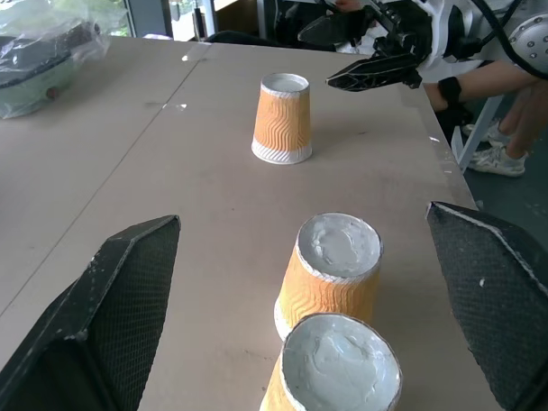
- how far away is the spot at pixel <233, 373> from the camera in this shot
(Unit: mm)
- 235 millimeters
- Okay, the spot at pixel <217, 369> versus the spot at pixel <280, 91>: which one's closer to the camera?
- the spot at pixel <217, 369>
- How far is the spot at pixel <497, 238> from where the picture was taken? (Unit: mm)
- 71 millimeters
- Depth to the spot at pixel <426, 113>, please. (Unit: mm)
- 513 millimeters
